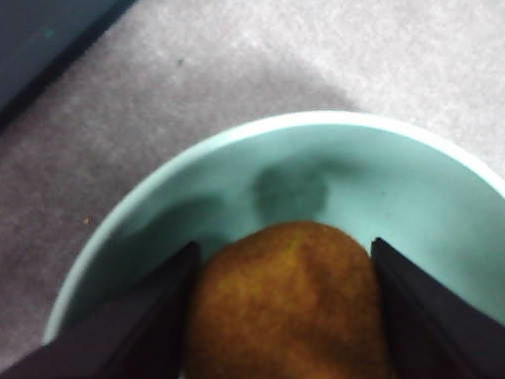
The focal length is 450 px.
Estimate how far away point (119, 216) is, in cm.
9.5
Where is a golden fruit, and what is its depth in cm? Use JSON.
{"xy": [285, 314], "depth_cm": 9.2}
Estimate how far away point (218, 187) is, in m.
0.127
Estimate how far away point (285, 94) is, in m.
0.162
